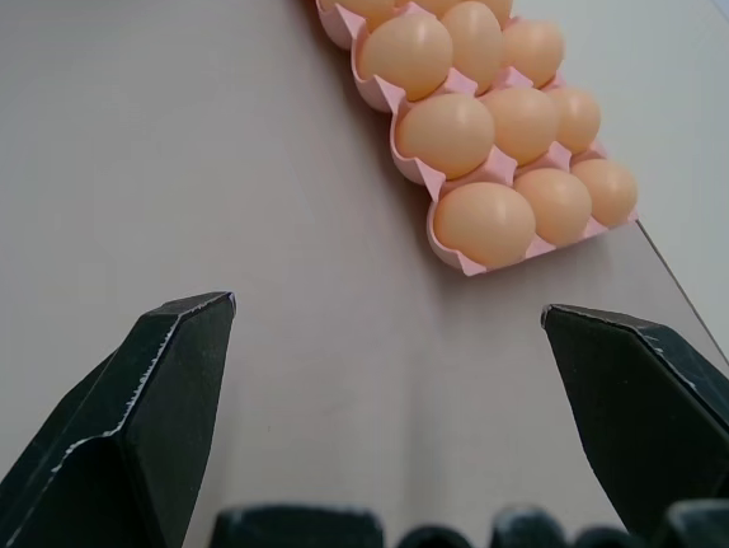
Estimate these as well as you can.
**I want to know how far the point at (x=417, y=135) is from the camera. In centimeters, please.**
23.2 centimeters

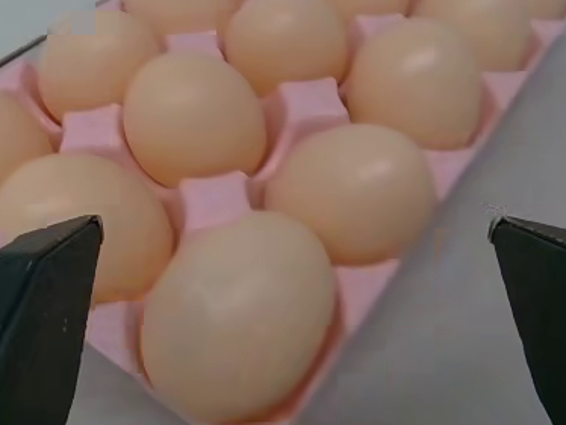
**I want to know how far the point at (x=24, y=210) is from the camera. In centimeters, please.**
13.2 centimeters

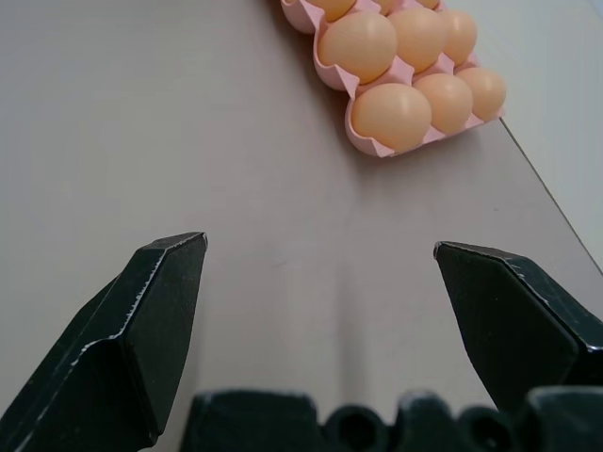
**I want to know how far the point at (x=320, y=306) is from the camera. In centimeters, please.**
18.0 centimeters

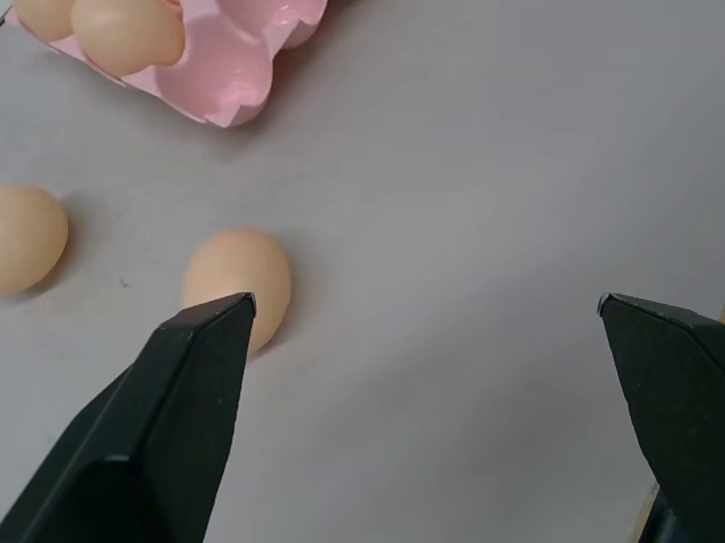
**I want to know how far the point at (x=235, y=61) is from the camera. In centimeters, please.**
23.6 centimeters

